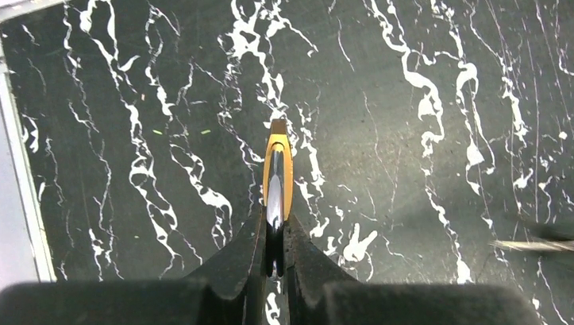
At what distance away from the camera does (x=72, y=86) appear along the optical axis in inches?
13.41

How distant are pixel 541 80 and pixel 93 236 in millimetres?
449

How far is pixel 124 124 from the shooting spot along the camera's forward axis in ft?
1.100

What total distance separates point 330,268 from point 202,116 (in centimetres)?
27.6

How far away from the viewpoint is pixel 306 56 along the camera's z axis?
0.329 m

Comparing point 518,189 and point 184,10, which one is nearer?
point 518,189

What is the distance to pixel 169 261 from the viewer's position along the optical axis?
0.325 metres

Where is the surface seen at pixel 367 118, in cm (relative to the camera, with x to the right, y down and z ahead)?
(7.5, -4.0, 32.3)

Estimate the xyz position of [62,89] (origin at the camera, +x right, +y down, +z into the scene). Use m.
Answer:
(-0.227, -0.074, 0.341)

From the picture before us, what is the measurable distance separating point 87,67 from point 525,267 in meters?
0.459

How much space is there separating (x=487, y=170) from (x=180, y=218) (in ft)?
0.948

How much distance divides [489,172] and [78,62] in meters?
0.410

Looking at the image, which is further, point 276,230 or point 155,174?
point 155,174

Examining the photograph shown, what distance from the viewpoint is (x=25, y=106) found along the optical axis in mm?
342

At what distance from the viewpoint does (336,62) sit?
327 millimetres

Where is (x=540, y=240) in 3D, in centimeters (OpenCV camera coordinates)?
(12.0, 3.7, 16.1)

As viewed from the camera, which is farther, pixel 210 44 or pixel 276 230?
pixel 210 44

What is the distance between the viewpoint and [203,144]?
0.330m

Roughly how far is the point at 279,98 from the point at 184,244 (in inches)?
6.56

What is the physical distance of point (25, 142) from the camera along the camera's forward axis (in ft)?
1.114

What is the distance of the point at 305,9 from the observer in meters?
0.332
